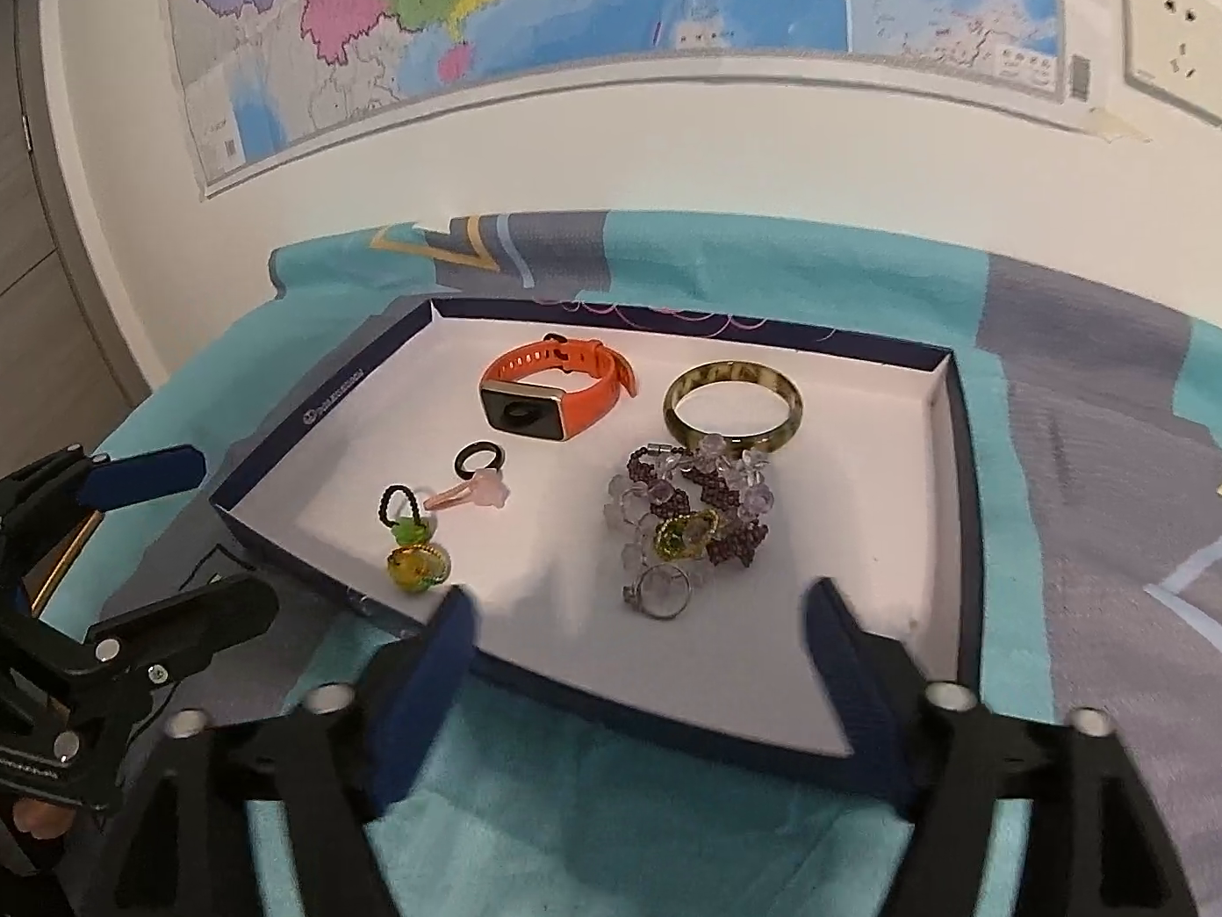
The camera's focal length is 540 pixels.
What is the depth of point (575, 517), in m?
0.21
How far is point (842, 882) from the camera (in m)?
0.10
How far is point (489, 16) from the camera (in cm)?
27.9
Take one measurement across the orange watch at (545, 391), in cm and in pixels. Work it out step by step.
Physical span ≈ 7.1 cm
Edges: (486, 418), (623, 357)
Span in the image = sqrt((623 - 486)^2 + (418 - 357)^2) = 150 px
